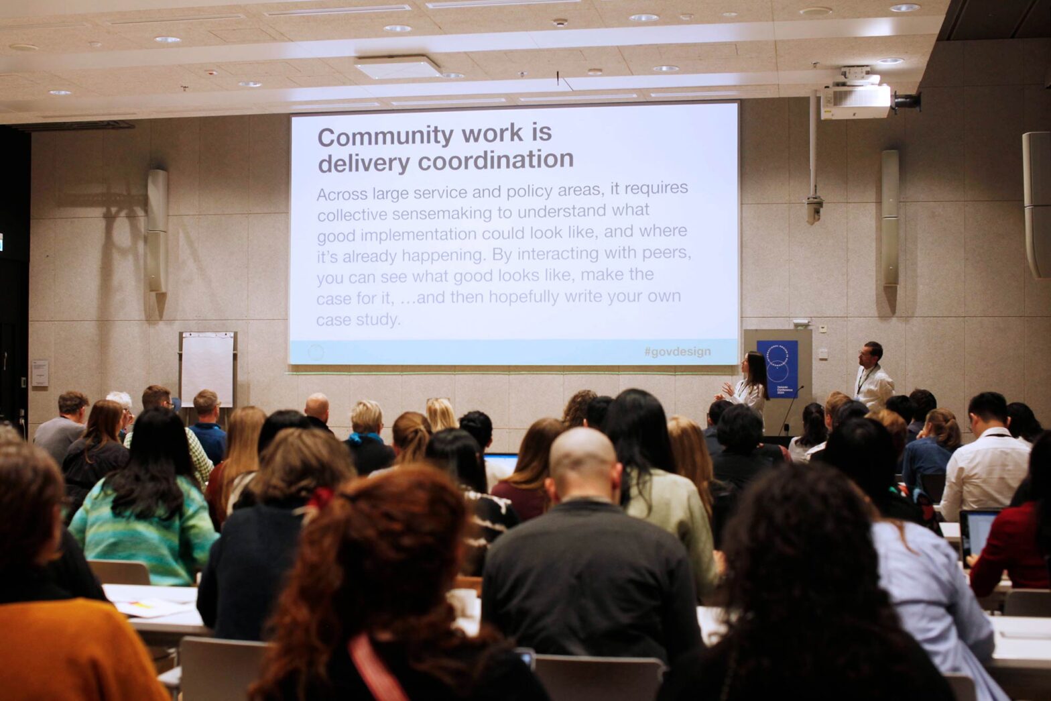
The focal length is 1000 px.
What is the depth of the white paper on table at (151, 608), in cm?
321.1
